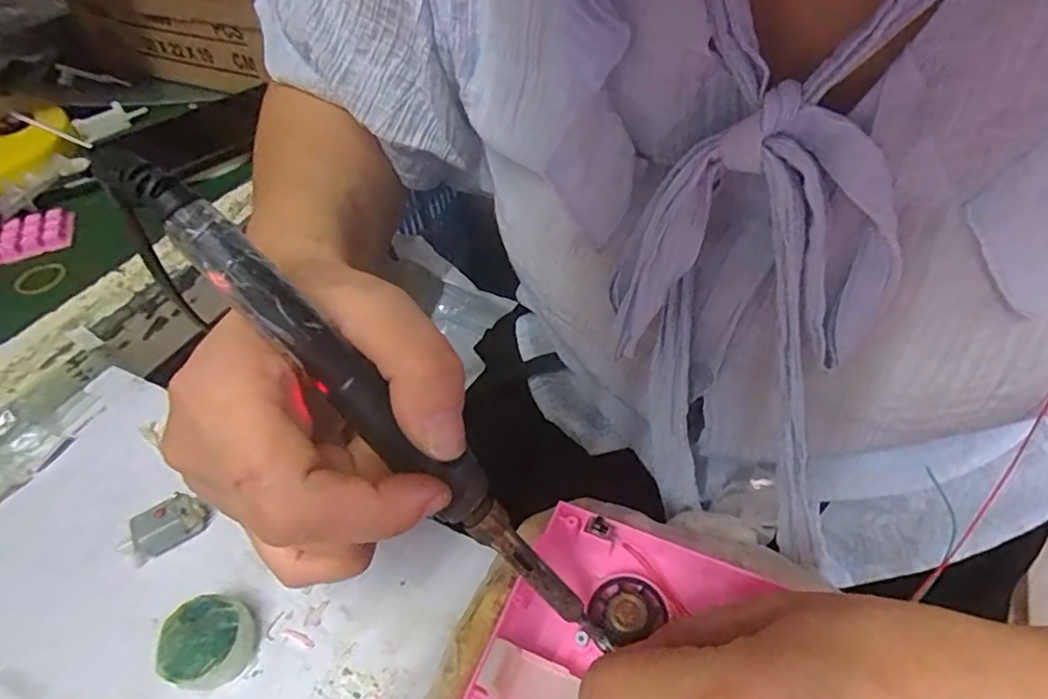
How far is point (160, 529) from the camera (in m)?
0.266
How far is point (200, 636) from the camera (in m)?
0.230
